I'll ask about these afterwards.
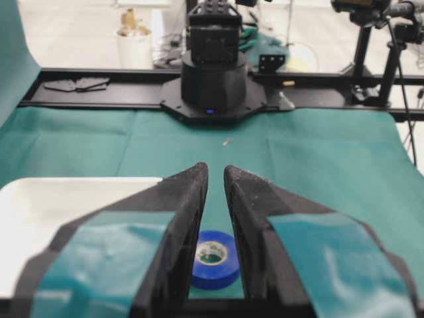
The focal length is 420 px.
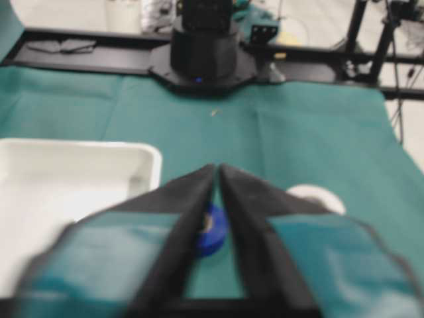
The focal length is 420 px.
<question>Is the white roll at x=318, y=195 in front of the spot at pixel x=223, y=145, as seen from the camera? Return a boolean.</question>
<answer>True</answer>
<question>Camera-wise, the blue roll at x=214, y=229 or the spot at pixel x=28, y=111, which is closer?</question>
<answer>Looks like the blue roll at x=214, y=229.</answer>
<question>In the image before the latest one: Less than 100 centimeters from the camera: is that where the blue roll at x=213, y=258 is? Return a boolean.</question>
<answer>True</answer>
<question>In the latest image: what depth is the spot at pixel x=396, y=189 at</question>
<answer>It's roughly 58.5 centimeters from the lens.</answer>
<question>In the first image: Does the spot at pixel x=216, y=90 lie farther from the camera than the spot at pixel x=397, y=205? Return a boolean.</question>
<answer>True</answer>
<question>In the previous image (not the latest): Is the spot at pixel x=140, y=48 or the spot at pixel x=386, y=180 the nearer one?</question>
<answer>Looks like the spot at pixel x=386, y=180.</answer>
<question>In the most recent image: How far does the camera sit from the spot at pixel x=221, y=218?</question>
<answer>The camera is 49.0 centimeters from the spot at pixel x=221, y=218.</answer>
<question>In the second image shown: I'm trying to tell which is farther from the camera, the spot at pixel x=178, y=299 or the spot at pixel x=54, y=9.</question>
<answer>The spot at pixel x=54, y=9.</answer>
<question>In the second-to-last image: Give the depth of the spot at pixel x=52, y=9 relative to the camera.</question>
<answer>The depth is 397.5 centimeters.</answer>
